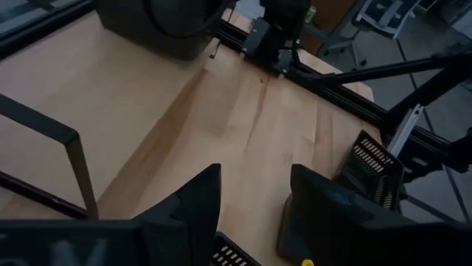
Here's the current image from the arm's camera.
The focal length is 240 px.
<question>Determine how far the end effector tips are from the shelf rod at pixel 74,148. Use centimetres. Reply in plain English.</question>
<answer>11.9 centimetres.</answer>
